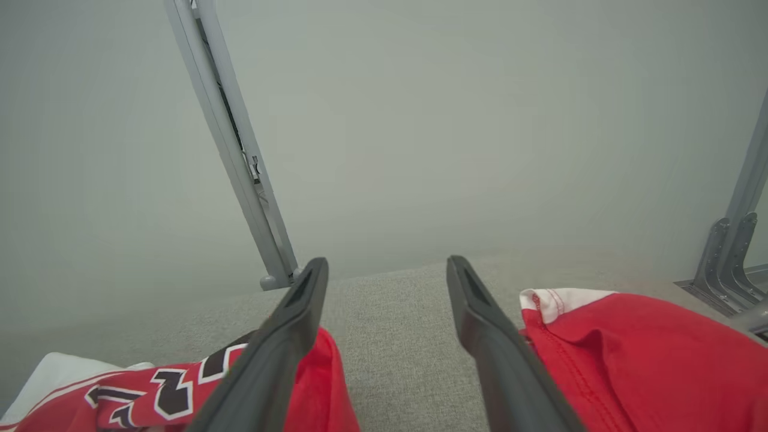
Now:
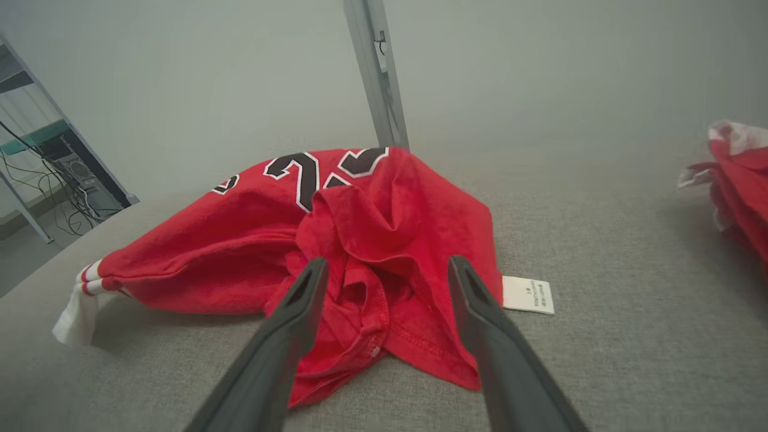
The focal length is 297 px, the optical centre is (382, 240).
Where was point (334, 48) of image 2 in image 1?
[204, 169]
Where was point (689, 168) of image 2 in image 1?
hidden
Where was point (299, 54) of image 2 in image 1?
[165, 172]
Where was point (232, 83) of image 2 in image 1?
[85, 199]
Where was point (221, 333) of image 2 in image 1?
out of view
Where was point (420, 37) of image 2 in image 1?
[293, 161]
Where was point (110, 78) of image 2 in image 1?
out of view
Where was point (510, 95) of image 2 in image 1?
[386, 210]
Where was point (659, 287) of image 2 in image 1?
out of view
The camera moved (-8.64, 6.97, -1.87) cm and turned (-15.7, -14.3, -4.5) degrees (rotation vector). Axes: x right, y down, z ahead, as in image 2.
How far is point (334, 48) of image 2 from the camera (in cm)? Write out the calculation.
Match in image 1: (204, 169)
Lens distortion: small
With the camera's turn undone = (204, 169) rotated by (15.7, 14.3, 4.5) degrees = (289, 77)
Parallax in x = 289 − 334 = -45 px
Pixels from centre = 289 − 382 = -93 px
Depth = (focal length × move right − pixels from centre × move ahead) / parallax = (297 × (-8.64) − (-93) × (-1.87)) / (-45) = (-2566.08 − 173.91) / (-45) = -2739.99 / (-45) = 60.9 cm
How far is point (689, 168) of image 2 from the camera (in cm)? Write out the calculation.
Match in image 1: hidden, so can't triangulate
Estimated depth ≈ 19.7 cm
